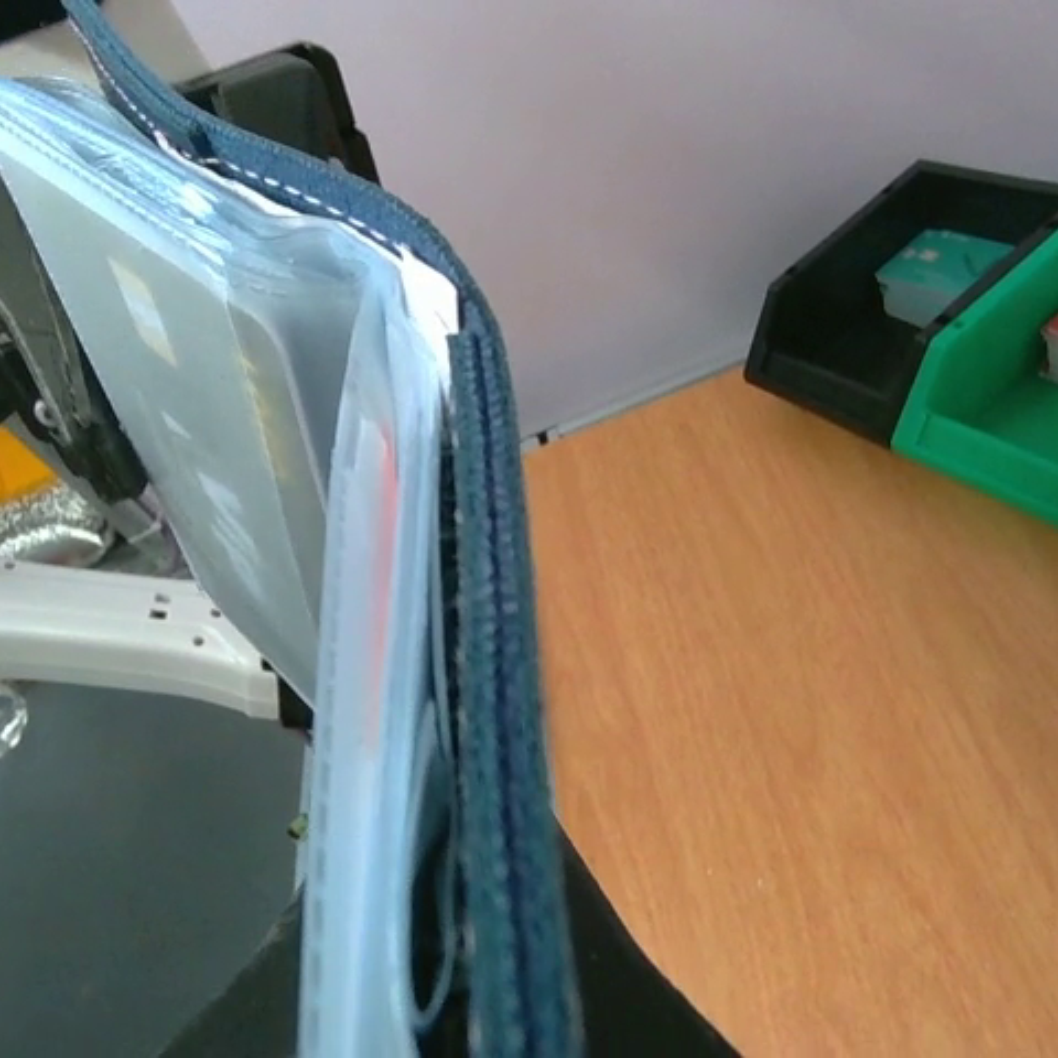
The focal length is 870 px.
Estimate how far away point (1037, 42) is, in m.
0.567
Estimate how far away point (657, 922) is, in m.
0.427
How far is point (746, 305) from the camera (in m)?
0.694
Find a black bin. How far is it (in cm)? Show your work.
Position in the image: (829, 351)
Edges: (798, 402), (988, 173)
Apparent span = √((988 − 798)² + (402 − 173)²) = 298 px
Real span ≈ 19.0 cm
Depth = focal length × real span / apparent span = 870 × 19.0 / 298 = 55.5 cm
